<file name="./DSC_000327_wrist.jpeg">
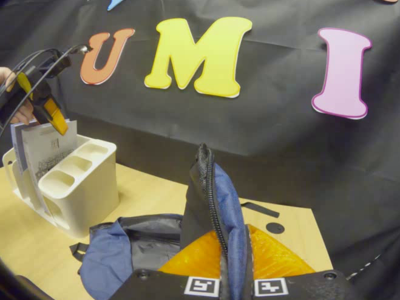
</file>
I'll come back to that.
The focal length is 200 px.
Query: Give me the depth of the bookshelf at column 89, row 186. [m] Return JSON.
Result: {"result_m": 0.386}
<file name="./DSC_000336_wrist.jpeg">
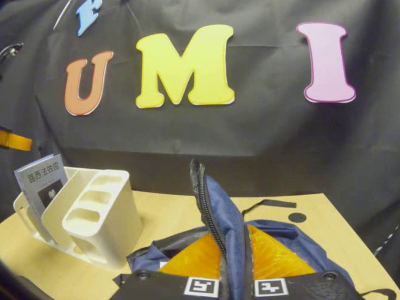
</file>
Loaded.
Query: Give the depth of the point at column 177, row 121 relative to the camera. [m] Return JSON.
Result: {"result_m": 0.658}
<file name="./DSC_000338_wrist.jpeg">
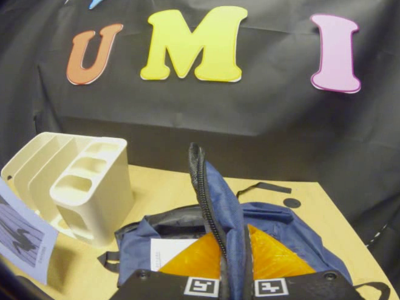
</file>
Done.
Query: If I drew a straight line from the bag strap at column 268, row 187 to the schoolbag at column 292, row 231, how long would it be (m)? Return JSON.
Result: {"result_m": 0.291}
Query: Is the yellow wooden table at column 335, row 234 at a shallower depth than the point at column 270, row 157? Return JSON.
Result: {"result": true}
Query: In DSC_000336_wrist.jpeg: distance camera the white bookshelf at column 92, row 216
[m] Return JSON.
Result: {"result_m": 0.367}
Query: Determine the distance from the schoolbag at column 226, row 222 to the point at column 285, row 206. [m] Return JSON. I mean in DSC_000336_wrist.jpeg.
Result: {"result_m": 0.547}
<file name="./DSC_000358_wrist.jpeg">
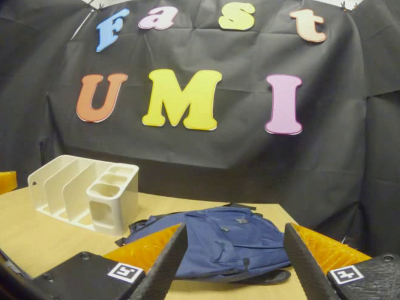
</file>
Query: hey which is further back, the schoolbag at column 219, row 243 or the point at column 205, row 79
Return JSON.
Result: {"result": "point at column 205, row 79"}
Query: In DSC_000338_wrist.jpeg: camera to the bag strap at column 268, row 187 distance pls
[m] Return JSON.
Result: {"result_m": 0.612}
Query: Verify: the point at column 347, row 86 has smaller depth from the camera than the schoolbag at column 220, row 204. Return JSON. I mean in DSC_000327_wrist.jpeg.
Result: {"result": false}
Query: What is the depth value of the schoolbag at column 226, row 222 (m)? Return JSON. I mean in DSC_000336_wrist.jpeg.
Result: {"result_m": 0.120}
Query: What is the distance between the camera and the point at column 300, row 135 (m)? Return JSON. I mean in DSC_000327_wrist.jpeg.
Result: {"result_m": 0.501}
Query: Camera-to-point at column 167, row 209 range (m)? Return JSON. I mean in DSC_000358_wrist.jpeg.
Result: {"result_m": 0.743}
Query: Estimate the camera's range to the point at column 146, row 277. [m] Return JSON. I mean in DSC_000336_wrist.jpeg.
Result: {"result_m": 0.067}
